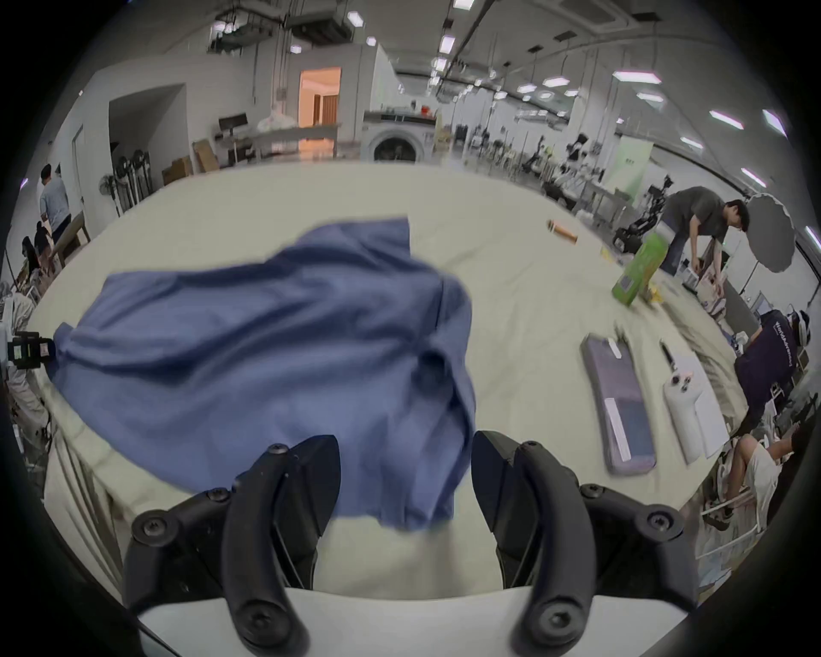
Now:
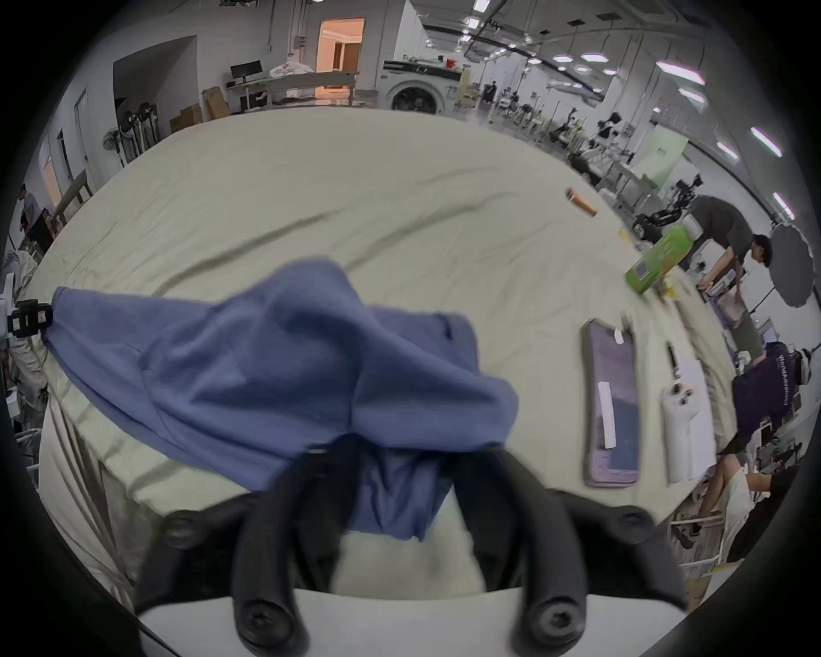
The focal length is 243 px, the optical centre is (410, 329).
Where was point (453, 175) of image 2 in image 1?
[446, 225]
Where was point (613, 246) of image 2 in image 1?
[596, 266]
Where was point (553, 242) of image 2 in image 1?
[543, 274]
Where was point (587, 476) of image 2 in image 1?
[611, 467]
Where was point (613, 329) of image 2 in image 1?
[608, 340]
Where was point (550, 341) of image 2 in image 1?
[556, 360]
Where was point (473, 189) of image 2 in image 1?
[465, 236]
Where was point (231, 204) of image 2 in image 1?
[248, 263]
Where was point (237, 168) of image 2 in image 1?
[245, 228]
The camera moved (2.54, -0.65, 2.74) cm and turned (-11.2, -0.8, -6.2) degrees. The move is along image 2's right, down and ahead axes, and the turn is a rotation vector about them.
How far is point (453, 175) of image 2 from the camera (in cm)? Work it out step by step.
In image 1: (446, 225)
Lens distortion: too large to triangulate
Depth ≈ 35.3 cm
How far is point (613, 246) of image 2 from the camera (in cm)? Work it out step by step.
In image 1: (596, 266)
Lens distortion: too large to triangulate
Depth ≈ 37.7 cm
